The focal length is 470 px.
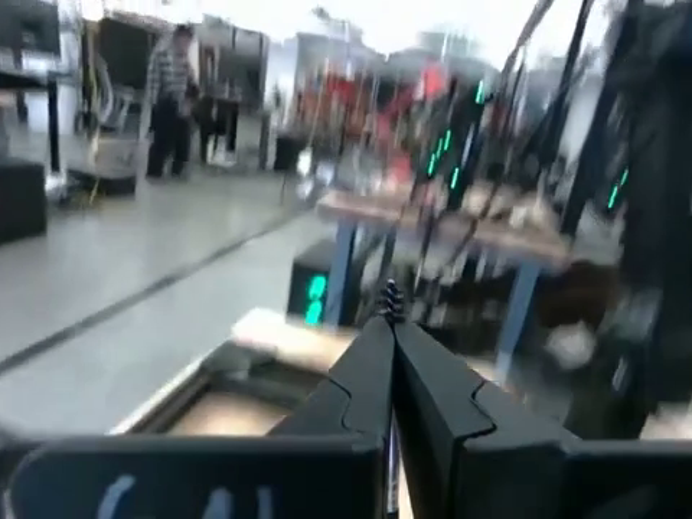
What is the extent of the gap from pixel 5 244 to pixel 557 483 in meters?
3.464

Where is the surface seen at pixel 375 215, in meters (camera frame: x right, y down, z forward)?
(0.086, -0.128, 1.363)

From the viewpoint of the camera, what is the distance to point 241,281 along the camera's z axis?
2.849m

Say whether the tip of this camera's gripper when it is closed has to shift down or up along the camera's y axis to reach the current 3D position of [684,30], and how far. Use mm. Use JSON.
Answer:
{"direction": "up", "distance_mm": 184}

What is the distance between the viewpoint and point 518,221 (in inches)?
60.01

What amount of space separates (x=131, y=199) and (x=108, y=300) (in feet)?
6.353

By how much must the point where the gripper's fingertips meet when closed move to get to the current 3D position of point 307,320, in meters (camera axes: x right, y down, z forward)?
(-0.164, 0.225, 1.766)

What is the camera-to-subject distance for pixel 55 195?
346.8 centimetres

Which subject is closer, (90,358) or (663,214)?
(663,214)

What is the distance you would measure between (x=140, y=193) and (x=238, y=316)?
237.6 cm

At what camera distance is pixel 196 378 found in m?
0.450

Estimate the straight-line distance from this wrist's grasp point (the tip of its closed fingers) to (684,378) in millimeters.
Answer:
342

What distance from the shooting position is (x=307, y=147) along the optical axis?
477.2 cm

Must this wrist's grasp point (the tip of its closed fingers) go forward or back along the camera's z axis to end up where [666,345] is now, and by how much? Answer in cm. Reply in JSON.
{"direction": "forward", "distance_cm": 22.9}

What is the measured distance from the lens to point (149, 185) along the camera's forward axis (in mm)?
4546

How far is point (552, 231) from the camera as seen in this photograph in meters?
1.471

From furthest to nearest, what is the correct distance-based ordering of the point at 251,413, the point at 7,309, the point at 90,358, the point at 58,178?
the point at 58,178 > the point at 7,309 > the point at 90,358 > the point at 251,413

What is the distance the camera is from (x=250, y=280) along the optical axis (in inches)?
113.74

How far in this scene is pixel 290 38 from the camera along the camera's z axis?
4.540m

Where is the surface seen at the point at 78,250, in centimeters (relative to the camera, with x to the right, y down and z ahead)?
(-166.1, -5.8, 291.8)

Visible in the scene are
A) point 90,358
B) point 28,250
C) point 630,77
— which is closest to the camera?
point 630,77

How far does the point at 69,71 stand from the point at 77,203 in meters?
1.048

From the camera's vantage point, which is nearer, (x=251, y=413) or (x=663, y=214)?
(x=663, y=214)

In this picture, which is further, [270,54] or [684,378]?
[270,54]

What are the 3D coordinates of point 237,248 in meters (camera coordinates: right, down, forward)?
(-0.781, -0.078, 3.378)

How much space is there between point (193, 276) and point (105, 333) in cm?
76.4

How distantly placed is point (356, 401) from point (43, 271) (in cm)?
301.2
